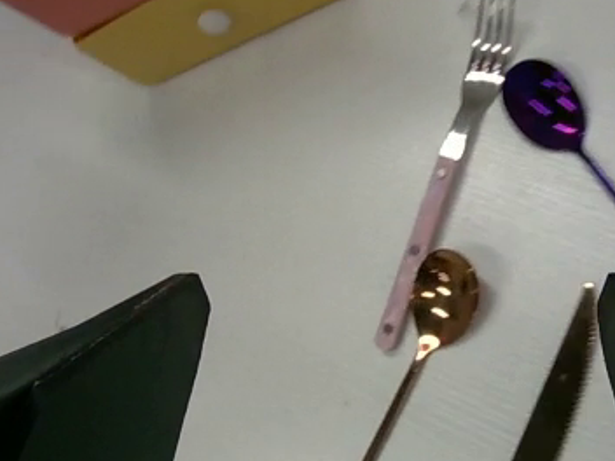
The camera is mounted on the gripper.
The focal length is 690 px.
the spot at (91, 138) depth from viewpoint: 21.9 inches
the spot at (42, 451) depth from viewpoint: 3.6 inches
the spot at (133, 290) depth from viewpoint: 19.4 inches
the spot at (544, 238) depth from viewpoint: 13.9 inches
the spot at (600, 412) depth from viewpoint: 12.6 inches
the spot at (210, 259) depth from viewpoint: 18.3 inches
